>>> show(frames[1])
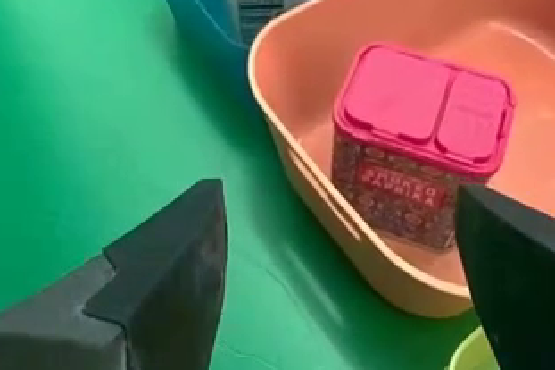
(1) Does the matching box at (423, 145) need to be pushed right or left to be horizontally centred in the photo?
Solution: left
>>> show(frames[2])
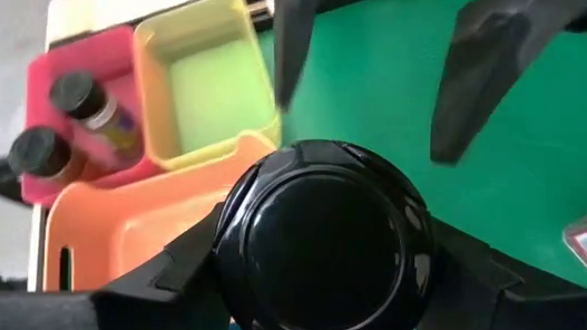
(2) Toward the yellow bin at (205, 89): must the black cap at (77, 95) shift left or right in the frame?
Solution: right
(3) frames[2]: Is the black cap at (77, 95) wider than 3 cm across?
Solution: yes
